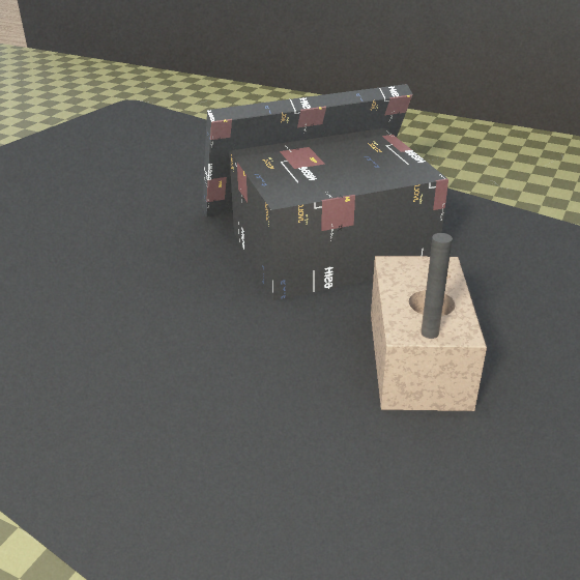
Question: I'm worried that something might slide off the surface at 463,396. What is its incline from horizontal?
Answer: 90°.

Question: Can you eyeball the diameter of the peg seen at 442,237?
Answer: 8 mm.

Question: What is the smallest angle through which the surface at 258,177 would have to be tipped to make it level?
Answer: 0°.

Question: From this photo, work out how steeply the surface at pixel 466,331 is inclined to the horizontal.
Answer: 0°.

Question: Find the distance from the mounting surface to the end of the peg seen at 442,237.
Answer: 49 mm.

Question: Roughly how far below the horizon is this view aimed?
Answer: 34°.

